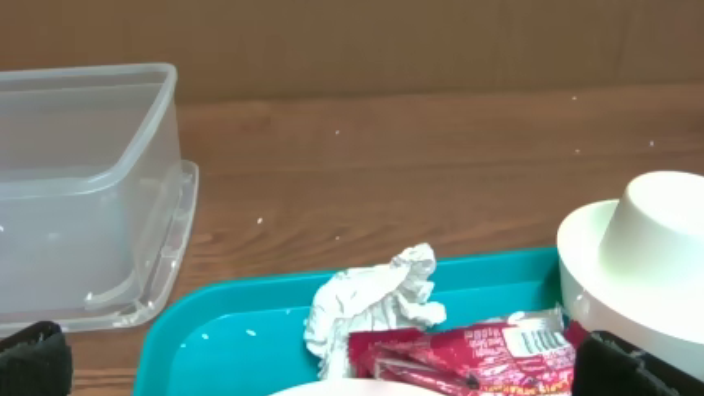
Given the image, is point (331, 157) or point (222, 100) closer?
point (331, 157)

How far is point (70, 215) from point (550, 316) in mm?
265

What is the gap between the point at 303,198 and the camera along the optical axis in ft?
1.445

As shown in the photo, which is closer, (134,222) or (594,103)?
(134,222)

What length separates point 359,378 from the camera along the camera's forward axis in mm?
259

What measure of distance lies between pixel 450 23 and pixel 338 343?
16.32 inches

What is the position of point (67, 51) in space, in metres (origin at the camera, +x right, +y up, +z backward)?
(-0.318, 0.163, -0.563)

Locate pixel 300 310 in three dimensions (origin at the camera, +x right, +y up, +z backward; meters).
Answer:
(-0.032, -0.069, -0.330)

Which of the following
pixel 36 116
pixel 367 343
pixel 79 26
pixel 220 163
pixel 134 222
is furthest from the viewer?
pixel 79 26

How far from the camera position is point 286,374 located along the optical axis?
0.293m

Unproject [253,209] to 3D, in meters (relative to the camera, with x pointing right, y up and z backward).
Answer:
(-0.081, -0.009, -0.428)

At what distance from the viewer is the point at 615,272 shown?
281mm

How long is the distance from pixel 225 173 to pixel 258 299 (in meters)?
0.178

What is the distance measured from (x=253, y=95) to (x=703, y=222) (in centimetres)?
46.7

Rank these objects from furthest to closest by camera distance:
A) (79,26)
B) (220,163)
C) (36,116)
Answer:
(79,26) > (220,163) > (36,116)

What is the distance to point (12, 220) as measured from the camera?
0.276m

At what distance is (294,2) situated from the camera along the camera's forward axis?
1.810 ft

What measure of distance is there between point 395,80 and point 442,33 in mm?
74

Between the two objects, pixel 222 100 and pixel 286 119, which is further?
pixel 222 100

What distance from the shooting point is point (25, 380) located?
81mm

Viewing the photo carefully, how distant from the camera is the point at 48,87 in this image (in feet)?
1.306

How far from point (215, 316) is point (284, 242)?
0.087 m

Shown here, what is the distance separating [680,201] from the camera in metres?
0.272
